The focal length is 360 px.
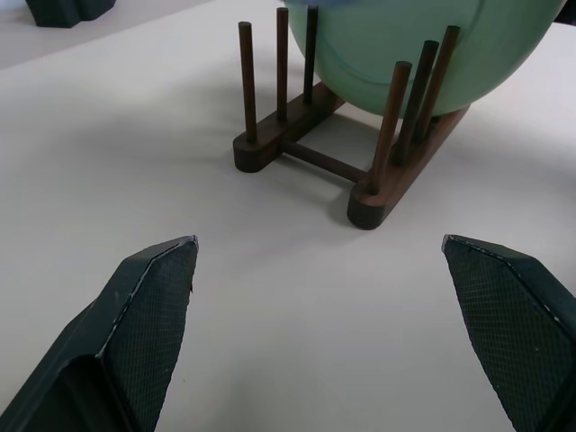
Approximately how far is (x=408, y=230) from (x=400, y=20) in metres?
0.132

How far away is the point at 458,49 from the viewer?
21.2 cm

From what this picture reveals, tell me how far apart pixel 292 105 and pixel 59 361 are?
263mm

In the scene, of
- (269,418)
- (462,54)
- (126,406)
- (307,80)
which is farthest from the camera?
(307,80)

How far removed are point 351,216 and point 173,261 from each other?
0.146 meters

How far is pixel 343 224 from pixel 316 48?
0.142 m

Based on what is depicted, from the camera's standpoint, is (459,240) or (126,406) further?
(459,240)

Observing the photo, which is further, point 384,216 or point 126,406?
point 384,216

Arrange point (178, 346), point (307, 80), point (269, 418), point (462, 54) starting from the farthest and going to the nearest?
point (307, 80), point (462, 54), point (269, 418), point (178, 346)

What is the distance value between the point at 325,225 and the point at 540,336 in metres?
0.157

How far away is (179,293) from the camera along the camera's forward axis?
0.287 ft

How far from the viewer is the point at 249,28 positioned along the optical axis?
0.657ft

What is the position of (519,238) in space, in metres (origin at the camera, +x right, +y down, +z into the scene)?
(0.141, 0.013, 0.214)

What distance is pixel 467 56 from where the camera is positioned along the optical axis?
0.212 m

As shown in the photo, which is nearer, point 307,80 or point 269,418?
point 269,418

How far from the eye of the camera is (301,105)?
29.0 cm

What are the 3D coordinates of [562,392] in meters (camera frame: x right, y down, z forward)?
(0.046, 0.030, 0.059)

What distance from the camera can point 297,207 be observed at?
229 mm

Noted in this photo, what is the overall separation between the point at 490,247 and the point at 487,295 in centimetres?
1.2

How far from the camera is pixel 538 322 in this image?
0.064m

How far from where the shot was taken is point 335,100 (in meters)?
0.311

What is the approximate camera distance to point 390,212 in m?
0.225

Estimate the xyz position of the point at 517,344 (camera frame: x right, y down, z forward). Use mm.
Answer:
(46, 25, 70)
